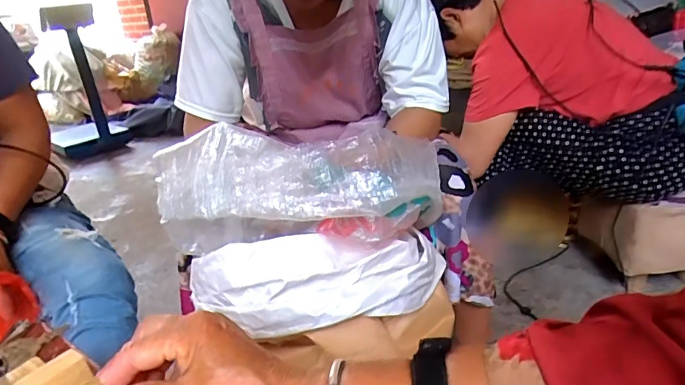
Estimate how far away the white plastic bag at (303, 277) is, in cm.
57.4
